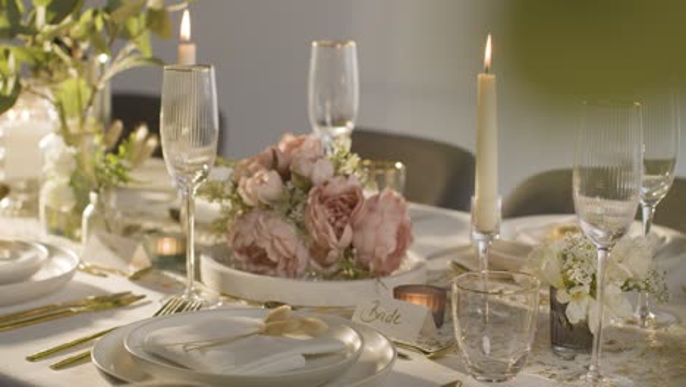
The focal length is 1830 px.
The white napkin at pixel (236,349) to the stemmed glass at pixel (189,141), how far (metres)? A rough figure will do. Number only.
0.3
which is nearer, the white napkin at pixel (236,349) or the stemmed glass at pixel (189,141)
white napkin
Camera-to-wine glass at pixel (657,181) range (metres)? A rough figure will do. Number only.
1.9
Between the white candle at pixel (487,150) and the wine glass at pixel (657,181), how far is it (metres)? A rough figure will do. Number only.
0.2
